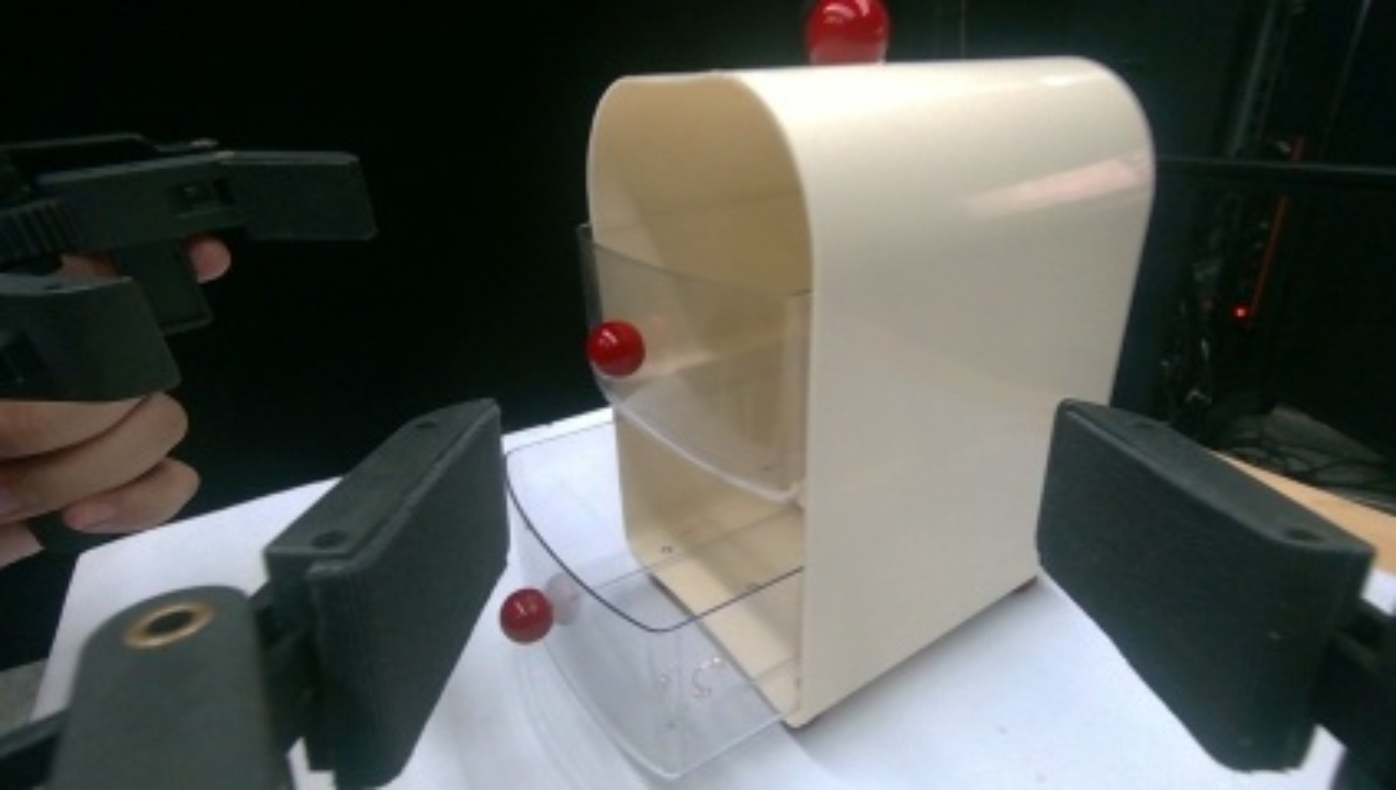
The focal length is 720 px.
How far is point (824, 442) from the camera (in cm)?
19.2
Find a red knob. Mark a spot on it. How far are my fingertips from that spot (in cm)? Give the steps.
Where the fingertips would meet: pixel (755, 437), depth ≈ 11.2 cm
Red knob: pixel (834, 47), depth ≈ 22.5 cm
Ahead = object depth - fingertip depth = 22.5 - 11.2 = 11.3 cm
Right of the fingertips ≈ 3.4 cm
Down from the fingertips ≈ -11.6 cm
Total distance = √(ahead² + right² + down²) = √(11.3² + 3.4² + (-11.6)²) = 16.5 cm
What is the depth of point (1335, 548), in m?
0.061
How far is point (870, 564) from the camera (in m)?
0.223
